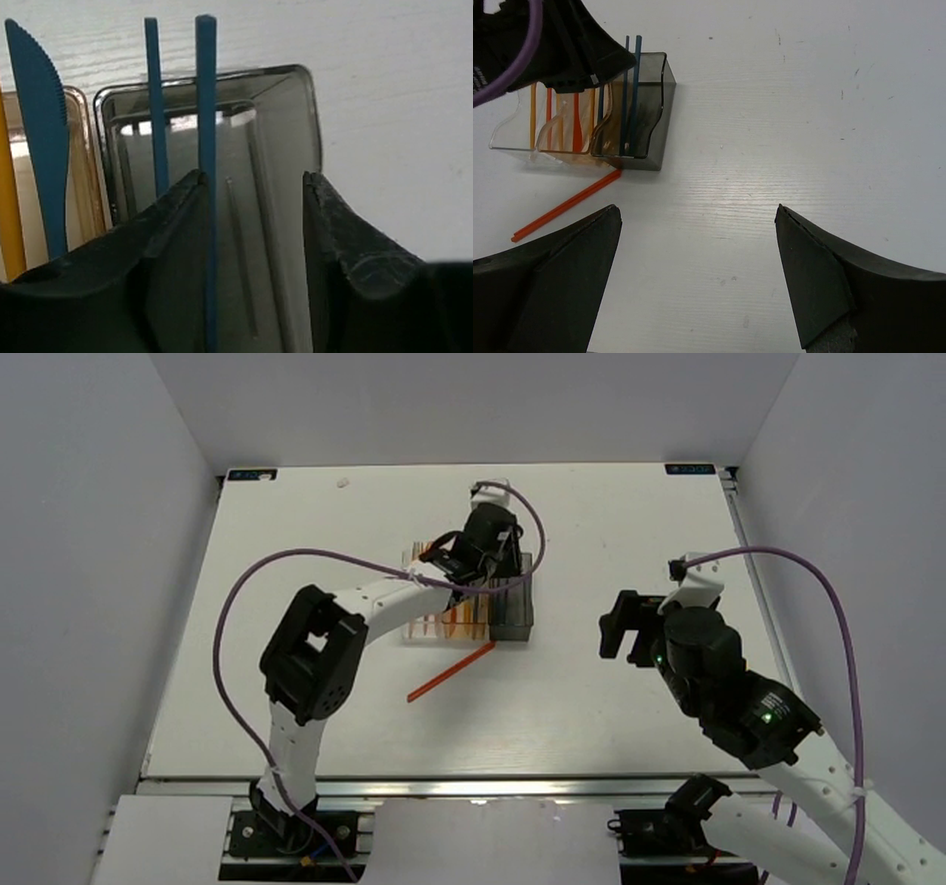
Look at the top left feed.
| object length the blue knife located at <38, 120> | 0.07 m |
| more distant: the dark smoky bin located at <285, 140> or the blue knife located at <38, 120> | The dark smoky bin |
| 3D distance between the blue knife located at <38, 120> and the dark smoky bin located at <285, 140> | 0.12 m |
